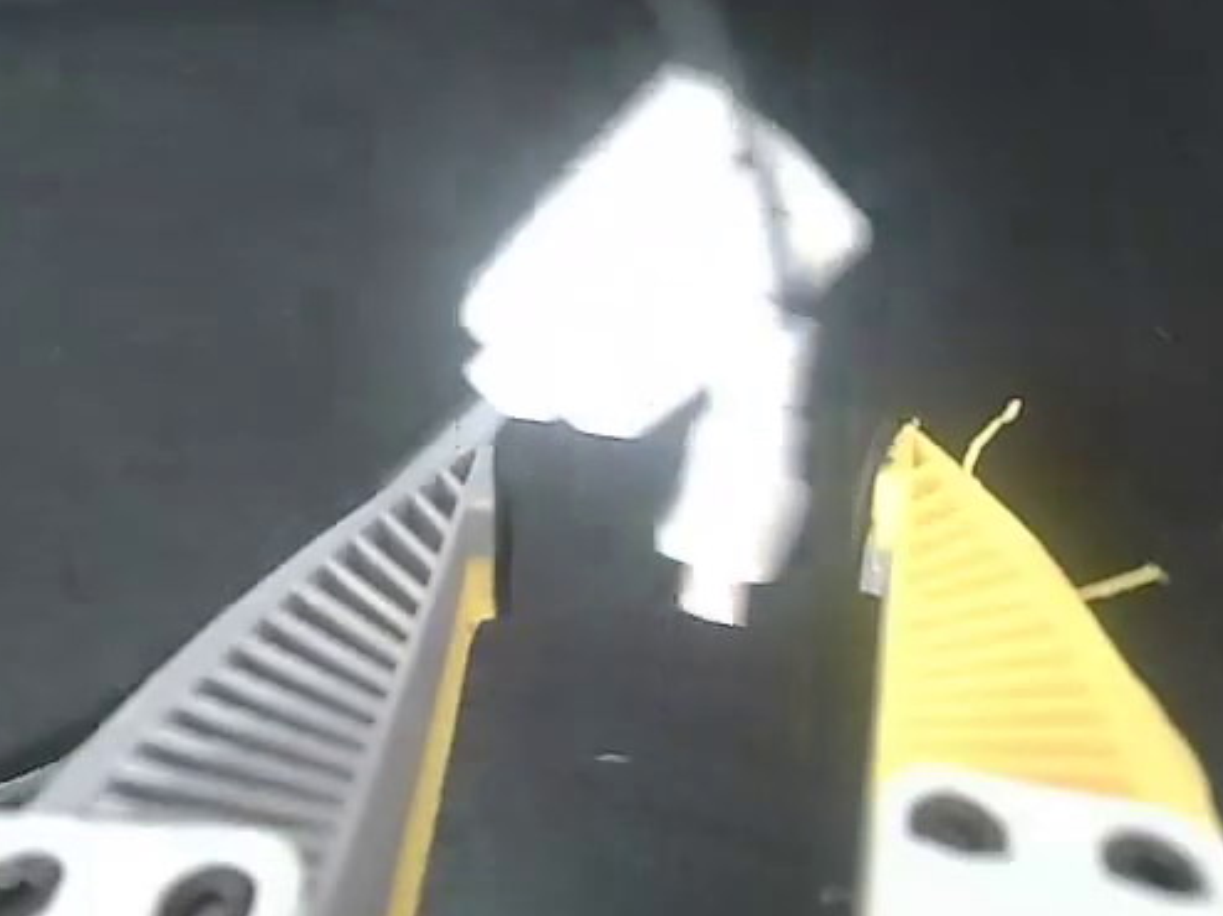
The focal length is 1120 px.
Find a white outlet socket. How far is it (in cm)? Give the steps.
Location: (649, 285)
Edge pixels: (611, 436), (842, 198)
Size in pixels = sqrt((842 - 611)^2 + (436 - 198)^2) = 332 px
Real size: about 5.0 cm
Distance = focal length * real size / size in pixels = 1120 * 5.0 / 332 = 16.9 cm
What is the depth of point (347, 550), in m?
0.10
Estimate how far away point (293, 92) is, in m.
0.16
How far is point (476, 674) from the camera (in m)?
0.18
